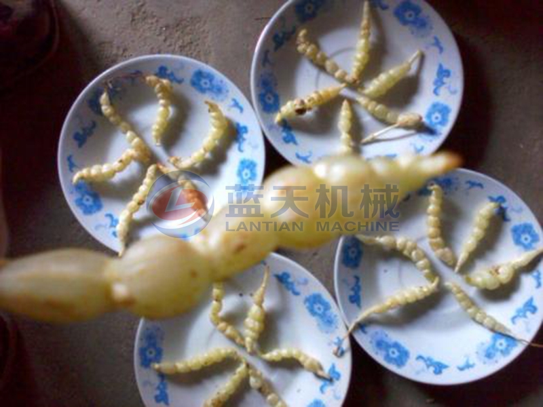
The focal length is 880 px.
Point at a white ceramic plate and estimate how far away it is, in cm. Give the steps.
Position in the image: (176, 138)
Endpoints: (60, 177), (246, 100)
Size in the image = √((246 - 60)² + (177 - 100)²) = 201 px
True size ≈ 17.4 cm
Depth = focal length · true size / size in the image = 880 · 17.4 / 201 = 76.2 cm
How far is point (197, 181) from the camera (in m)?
0.768
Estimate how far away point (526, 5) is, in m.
0.767
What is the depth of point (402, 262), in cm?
76.2
